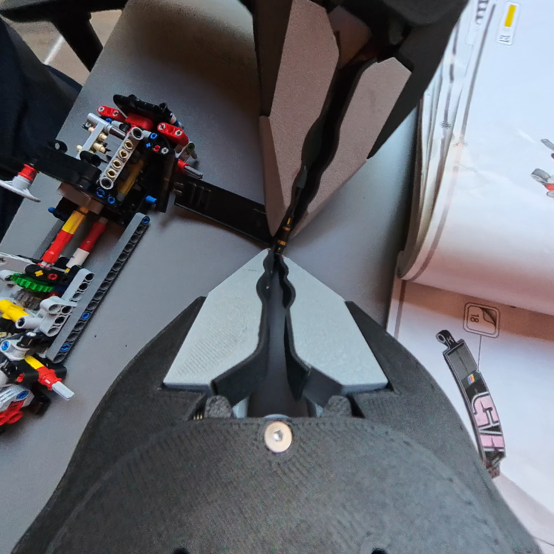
- the long black curved panel located at <218, 204> depth value (cm): 16
- the open instruction booklet located at <494, 209> depth from viewpoint (cm): 10
- straight-line distance the long black curved panel located at <218, 204> to the open instruction booklet located at <494, 209> (cm): 15
- farther of the spot at <127, 240> and the spot at <170, 57>: spot at <170, 57>
- the spot at <380, 122> camera distance (cm): 12
- farther from lens, the spot at <188, 70> or the spot at <337, 121>: spot at <188, 70>
- the spot at <78, 61> z distance from camera (cm): 145
